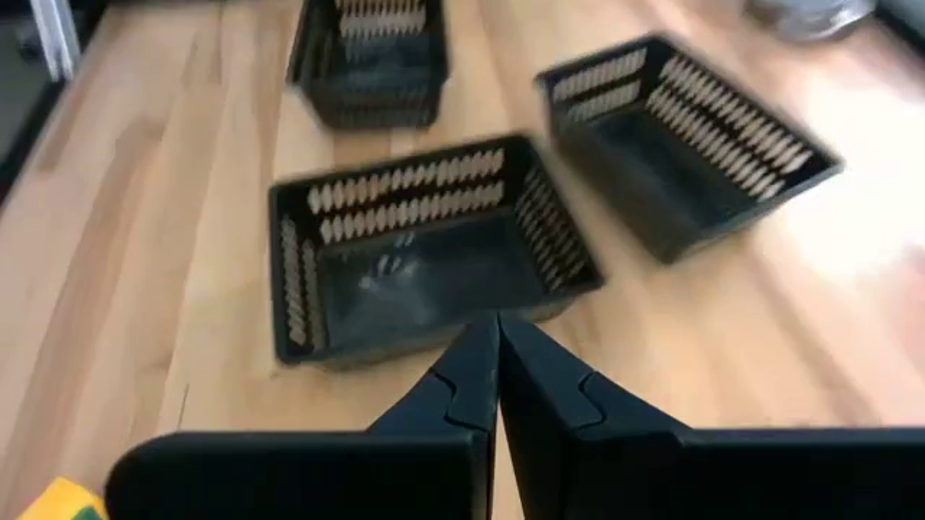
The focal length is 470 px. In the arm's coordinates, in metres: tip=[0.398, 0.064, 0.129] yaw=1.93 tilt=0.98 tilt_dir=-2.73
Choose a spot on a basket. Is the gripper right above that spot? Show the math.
Basket: at (695, 159)
Where the gripper would land: (506, 470)
Offset right in the picture ≈ 0.147 m
Offset up in the picture ≈ 0.206 m
Picture right, in the arm's axes = (cos(yaw), sin(yaw)) = (cos(1.93), sin(1.93)) = (-0.352, 0.936)
Picture up, in the arm's axes = (-sin(yaw), cos(yaw)) = (-0.936, -0.352)
Move = offset right · picture right + offset up · picture up = 0.147 · (-0.352, 0.936) + 0.206 · (-0.936, -0.352) = (-0.245, 0.065) m
Goal = tip + move = (0.398, 0.064) + (-0.245, 0.065) = (0.153, 0.129) m
Length of the move = √((-0.245)² + 0.065²) = 0.253 m
Lined up (within 0.02 m)? 0.253 ≥ 0.02, so no
